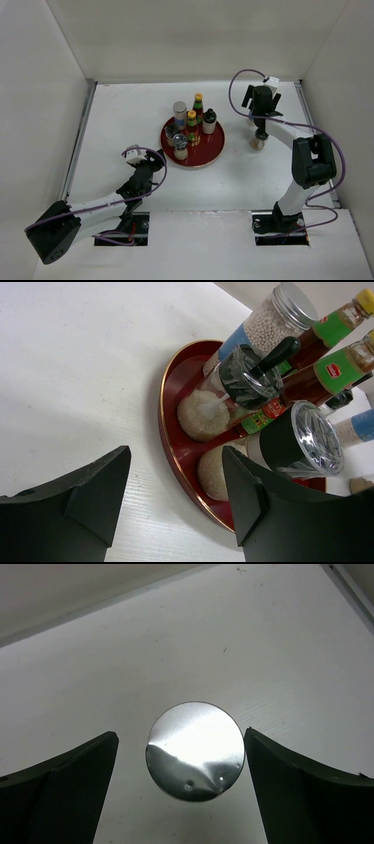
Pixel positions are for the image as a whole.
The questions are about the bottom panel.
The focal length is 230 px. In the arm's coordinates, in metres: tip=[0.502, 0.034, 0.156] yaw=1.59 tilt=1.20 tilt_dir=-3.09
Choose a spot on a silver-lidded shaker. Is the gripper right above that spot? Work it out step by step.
Silver-lidded shaker: pixel (196, 750)
Spot straight below the gripper: (180, 735)
Gap right in the picture: about 0.011 m
Gap up in the picture: about -0.012 m
Picture right, in the arm's axes = (cos(yaw), sin(yaw)) = (cos(1.59), sin(1.59)) = (-0.019, 1.000)
Picture up, in the arm's axes = (-sin(yaw), cos(yaw)) = (-1.000, -0.019)
Move = gap right * picture right + gap up * picture up = 0.011 * (-0.019, 1.000) + (-0.012) * (-1.000, -0.019) = (0.012, 0.011) m
Target = tip + move = (0.502, 0.034) + (0.012, 0.011) = (0.514, 0.045) m
Length of the move = sqrt(0.012^2 + 0.011^2) = 0.016 m
Lined up (within 0.02 m)? 0.016 < 0.02, so yes
